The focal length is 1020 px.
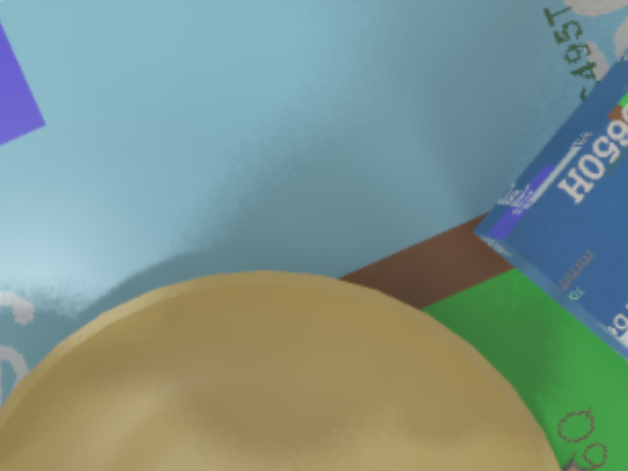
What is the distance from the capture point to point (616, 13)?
28.6 centimetres

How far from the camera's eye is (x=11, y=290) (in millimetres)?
272

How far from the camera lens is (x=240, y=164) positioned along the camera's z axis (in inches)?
10.90

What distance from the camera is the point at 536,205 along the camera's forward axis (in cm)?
26.0

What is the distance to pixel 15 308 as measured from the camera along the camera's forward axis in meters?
0.272

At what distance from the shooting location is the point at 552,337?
29.2 centimetres

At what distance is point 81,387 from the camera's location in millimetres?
258
